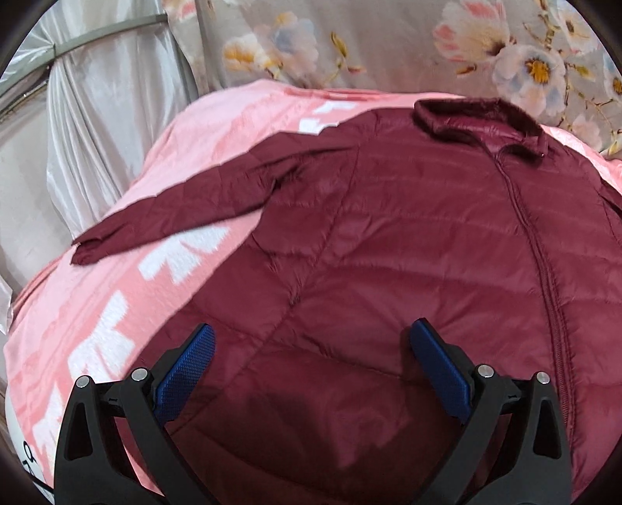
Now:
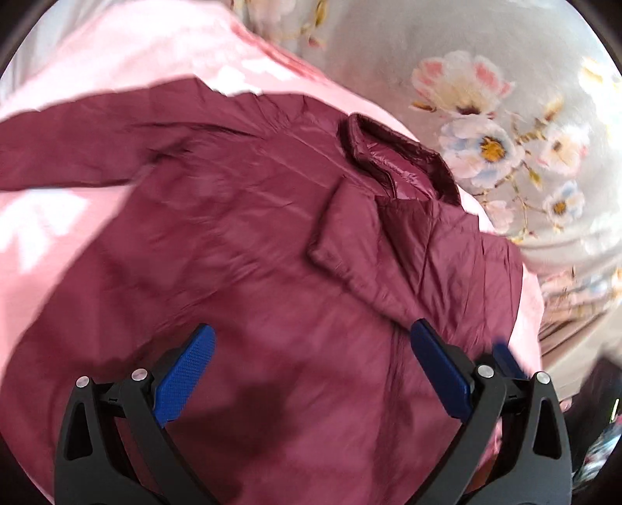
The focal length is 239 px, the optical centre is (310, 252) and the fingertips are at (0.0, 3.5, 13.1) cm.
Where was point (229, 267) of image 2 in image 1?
[363, 226]
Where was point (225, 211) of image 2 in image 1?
[347, 196]
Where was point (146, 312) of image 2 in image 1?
[299, 273]
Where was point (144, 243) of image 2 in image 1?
[287, 230]
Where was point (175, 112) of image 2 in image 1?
[279, 153]
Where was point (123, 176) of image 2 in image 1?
[257, 201]
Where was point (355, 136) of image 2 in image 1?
[428, 117]
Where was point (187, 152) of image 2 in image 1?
[301, 173]
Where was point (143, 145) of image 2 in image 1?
[265, 178]
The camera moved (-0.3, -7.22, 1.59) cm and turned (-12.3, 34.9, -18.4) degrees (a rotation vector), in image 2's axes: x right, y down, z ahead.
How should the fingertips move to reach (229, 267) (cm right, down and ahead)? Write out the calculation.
Match in image 1: (363, 226)
Lens distortion: small
Without the rotation = (363, 226) rotated by (12.3, -34.9, 18.4) degrees = (228, 164)
Parallax in y = 164 - 267 = -103 px
Pixels from centre = 164 - 252 = -88 px
Depth = (focal length · move down - pixels from centre · move ahead) / parallax = (239 · (-7.22) - (-88) · 1.59) / (-103) = (-1725.58 - (-139.92)) / (-103) = -1585.66 / (-103) = 15.4 cm
Right of the camera ≈ -5.4 cm
Down from the camera ≈ 1.0 cm
Offset = (right, down, depth) - fingertips = (-5.4, 1.0, 15.4) - (0.0, 3.5, 13.1) = (-5.4, -2.5, 2.3) cm
Between the fingers? no
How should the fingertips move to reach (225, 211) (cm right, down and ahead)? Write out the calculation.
Match in image 1: (347, 196)
Lens distortion: small
Without the rotation = (347, 196) rotated by (12.3, -34.9, 18.4) degrees = (221, 122)
Parallax in y = 122 - 211 = -89 px
Pixels from centre = 122 - 252 = -130 px
Depth = (focal length · move down - pixels from centre · move ahead) / parallax = (239 · (-7.22) - (-130) · 1.59) / (-89) = (-1725.58 - (-206.7)) / (-89) = -1518.88 / (-89) = 17.1 cm
Right of the camera ≈ -6.5 cm
Down from the camera ≈ -3.1 cm
Offset = (right, down, depth) - fingertips = (-6.5, -3.1, 17.1) - (0.0, 3.5, 13.1) = (-6.5, -6.6, 4.0) cm
Between the fingers? no
